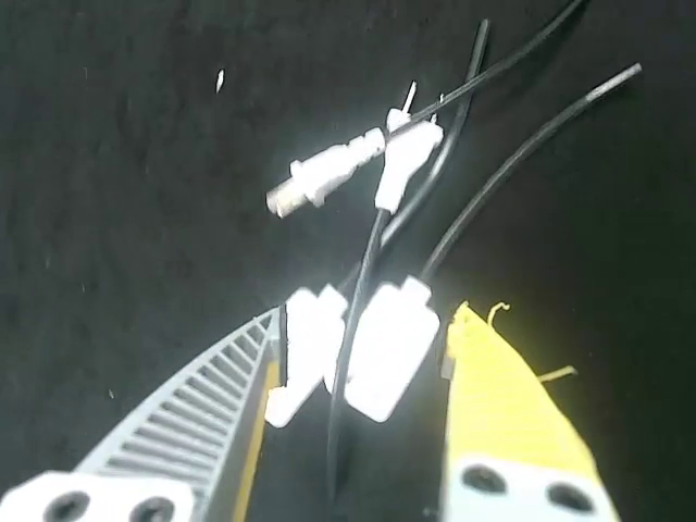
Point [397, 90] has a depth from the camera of 22.1 centimetres.
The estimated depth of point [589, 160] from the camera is 21.8 centimetres.
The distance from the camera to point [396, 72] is 22.1 centimetres.
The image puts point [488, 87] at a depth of 22.0 centimetres.
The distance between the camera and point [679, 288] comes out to 21.6 centimetres.
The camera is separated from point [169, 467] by 8.0 centimetres.
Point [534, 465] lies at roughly 7.9 centimetres from the camera.
